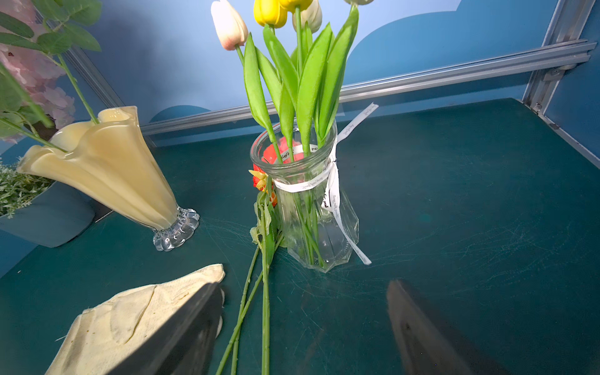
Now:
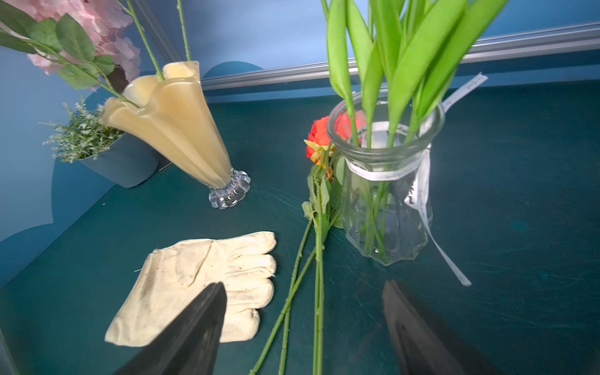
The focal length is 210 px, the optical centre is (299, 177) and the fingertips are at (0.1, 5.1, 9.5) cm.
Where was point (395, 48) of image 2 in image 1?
[294, 87]
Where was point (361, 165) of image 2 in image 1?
[282, 180]
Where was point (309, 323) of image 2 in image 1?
[258, 347]
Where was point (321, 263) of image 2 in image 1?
[267, 282]
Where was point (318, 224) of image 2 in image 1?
[262, 245]
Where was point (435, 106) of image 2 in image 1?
[330, 127]
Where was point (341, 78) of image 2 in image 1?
[260, 111]
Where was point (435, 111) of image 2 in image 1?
[330, 130]
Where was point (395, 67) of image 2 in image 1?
[296, 101]
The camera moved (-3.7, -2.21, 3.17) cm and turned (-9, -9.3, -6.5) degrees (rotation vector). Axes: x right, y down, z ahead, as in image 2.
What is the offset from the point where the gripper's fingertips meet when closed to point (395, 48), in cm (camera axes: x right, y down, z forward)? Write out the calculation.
Match in image 1: (294, 87)
Lens distortion: small
With the camera's turn undone = (294, 87) rotated by (9, 9.3, 6.5) degrees = (343, 45)
Parallax in x = 343 - 395 = -52 px
Pixels from centre = 343 - 299 = 44 px
Depth = (focal length × move right - pixels from centre × move ahead) / parallax = (210 × (-3.7) - 44 × 3.17) / (-52) = (-777 - 139.48) / (-52) = -916.48 / (-52) = 17.6 cm
Right of the camera ≈ 8.0 cm
Down from the camera ≈ -10.1 cm
From the fingertips = (right, down, depth) - fingertips = (8.0, -10.1, 17.6) - (0.1, 5.1, 9.5) = (7.9, -15.2, 8.1) cm
Between the fingers? no
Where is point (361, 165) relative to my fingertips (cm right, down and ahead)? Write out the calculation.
Match in image 1: (282, 180)
Lens distortion: small
With the camera's turn undone = (282, 180) rotated by (9, 9.3, 6.5) degrees = (318, 147)
Parallax in x = 318 - 361 = -43 px
Pixels from centre = 318 - 299 = 19 px
Depth = (focal length × move right - pixels from centre × move ahead) / parallax = (210 × (-3.7) - 19 × 3.17) / (-43) = (-777 - 60.23) / (-43) = -837.23 / (-43) = 19.5 cm
Right of the camera = (x - centre x) × depth / focal length = (361 - 299) × 19.5 / 210 = 5.8 cm
Down from the camera = (y - centre y) × depth / focal length = (165 - 177) × 19.5 / 210 = -1.1 cm
From the fingertips = (right, down, depth) - fingertips = (5.8, -1.1, 19.5) - (0.1, 5.1, 9.5) = (5.7, -6.2, 10.0) cm
Between the fingers? no
